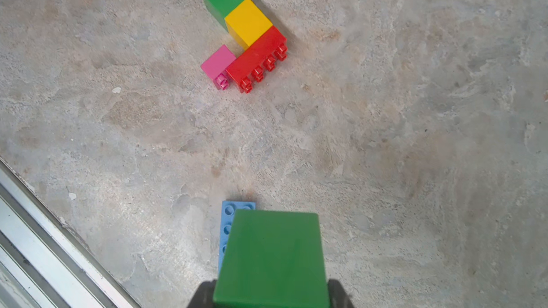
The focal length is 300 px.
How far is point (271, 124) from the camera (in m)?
0.314
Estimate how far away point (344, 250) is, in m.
0.288
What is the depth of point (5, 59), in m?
0.344
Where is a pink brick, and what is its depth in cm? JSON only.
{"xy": [222, 57], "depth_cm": 29.8}
